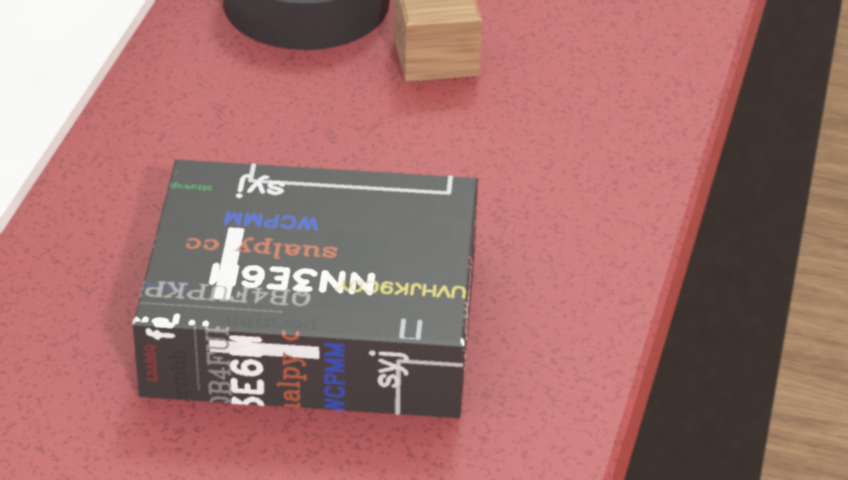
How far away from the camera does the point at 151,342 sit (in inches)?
23.74

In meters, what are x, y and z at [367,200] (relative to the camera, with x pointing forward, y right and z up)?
(0.640, -0.016, 0.011)

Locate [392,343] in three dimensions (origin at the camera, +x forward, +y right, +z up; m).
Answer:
(0.597, -0.008, -0.028)

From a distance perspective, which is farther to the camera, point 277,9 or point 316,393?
point 277,9

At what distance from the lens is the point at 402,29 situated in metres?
0.725

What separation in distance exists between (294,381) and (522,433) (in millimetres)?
64

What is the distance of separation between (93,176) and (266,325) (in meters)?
0.118

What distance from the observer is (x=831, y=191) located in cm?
217.3

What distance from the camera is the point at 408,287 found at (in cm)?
61.2

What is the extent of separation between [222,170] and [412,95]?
99mm

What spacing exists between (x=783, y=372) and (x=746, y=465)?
1.505 feet

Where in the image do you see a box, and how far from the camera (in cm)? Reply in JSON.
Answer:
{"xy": [309, 289], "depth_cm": 61.0}

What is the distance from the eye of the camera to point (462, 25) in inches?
28.31

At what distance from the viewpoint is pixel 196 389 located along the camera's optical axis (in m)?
0.613

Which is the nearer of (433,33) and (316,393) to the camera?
(316,393)

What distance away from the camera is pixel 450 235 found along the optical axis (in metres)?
0.629

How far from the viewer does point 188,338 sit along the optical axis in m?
0.601
